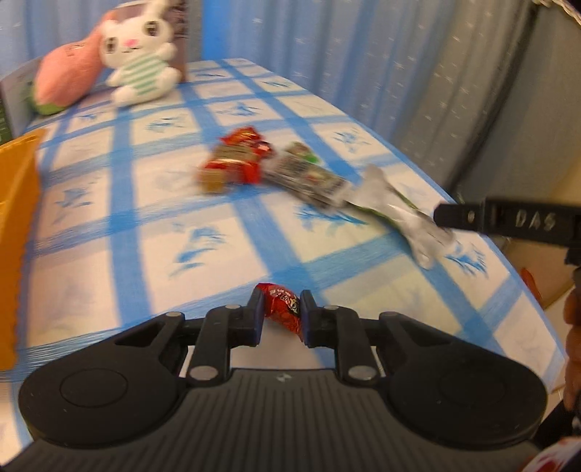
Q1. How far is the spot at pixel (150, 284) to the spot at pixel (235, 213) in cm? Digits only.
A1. 9.6

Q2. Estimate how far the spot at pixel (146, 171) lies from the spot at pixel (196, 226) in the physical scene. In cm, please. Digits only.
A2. 10.2

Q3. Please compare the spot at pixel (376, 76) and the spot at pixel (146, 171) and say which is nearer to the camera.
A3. spot at pixel (146, 171)

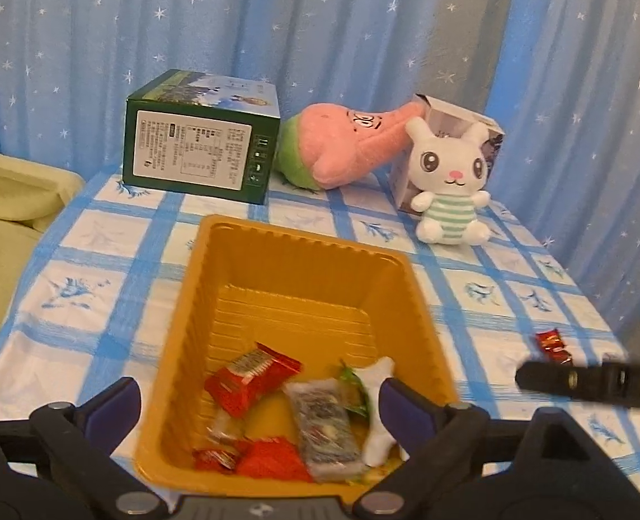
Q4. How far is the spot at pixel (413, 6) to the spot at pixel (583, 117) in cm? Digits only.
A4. 42.6

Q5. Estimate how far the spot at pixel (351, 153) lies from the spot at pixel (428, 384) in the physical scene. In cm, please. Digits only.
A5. 38.8

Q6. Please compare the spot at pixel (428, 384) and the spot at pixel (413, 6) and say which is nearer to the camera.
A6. spot at pixel (428, 384)

